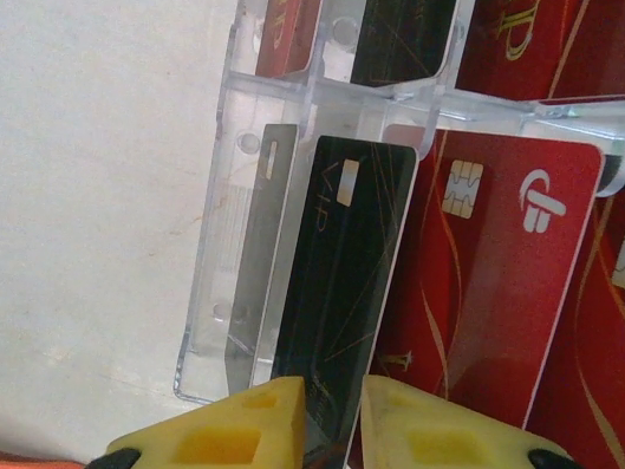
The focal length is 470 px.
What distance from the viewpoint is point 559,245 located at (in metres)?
0.07

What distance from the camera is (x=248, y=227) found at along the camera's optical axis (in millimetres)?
162

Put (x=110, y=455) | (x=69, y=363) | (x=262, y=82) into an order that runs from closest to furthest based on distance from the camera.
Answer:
(x=110, y=455) → (x=262, y=82) → (x=69, y=363)

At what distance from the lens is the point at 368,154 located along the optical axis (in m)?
0.10

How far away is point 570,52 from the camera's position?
78 mm

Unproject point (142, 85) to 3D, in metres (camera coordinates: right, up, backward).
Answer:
(-0.058, 0.050, -0.158)

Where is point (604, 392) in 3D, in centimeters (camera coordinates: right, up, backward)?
(4.9, -2.7, -7.6)

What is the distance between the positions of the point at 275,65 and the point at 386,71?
0.126ft

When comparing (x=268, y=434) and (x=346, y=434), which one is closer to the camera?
(x=268, y=434)

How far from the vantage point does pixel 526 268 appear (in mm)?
77

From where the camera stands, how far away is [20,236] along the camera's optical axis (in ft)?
0.56

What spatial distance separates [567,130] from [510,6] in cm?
2.9

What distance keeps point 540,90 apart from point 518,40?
14 mm

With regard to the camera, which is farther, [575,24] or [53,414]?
[53,414]

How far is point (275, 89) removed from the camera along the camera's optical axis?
0.15 metres

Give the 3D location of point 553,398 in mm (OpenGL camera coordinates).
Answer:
(44, -30, -83)

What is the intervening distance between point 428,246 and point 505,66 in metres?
0.04

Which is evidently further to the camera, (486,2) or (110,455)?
(486,2)

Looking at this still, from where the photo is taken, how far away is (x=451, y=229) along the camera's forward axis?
9.4cm

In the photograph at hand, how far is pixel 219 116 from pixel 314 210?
6.2 centimetres

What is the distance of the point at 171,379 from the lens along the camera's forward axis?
0.18 meters

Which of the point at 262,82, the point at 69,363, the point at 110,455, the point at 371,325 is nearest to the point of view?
the point at 110,455

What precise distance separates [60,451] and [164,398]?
0.05 metres
